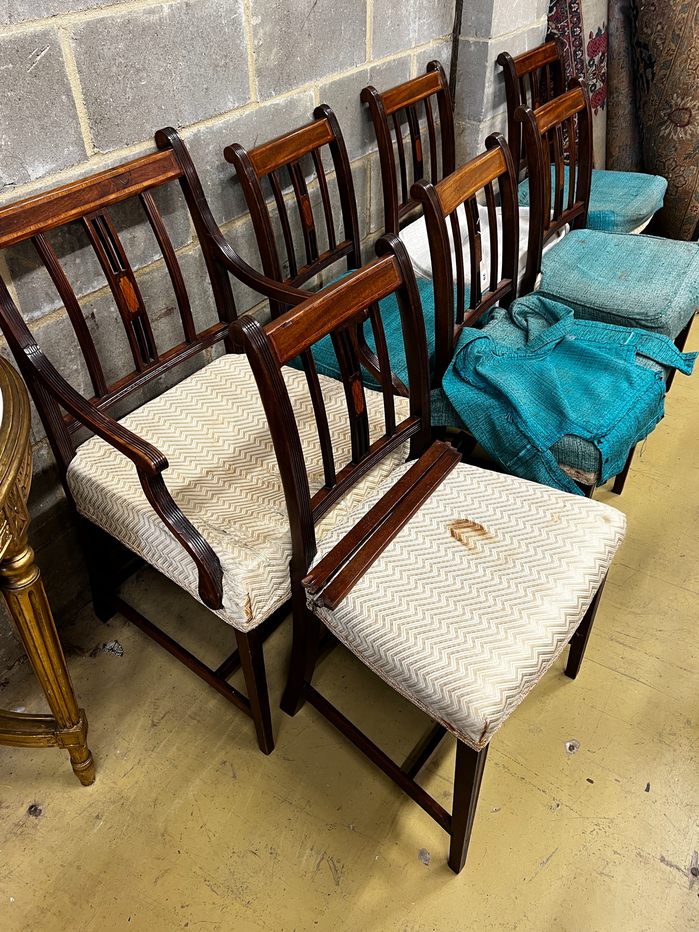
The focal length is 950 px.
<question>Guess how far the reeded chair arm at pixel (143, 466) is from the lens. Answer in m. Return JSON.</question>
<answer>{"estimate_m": 1.169}</answer>
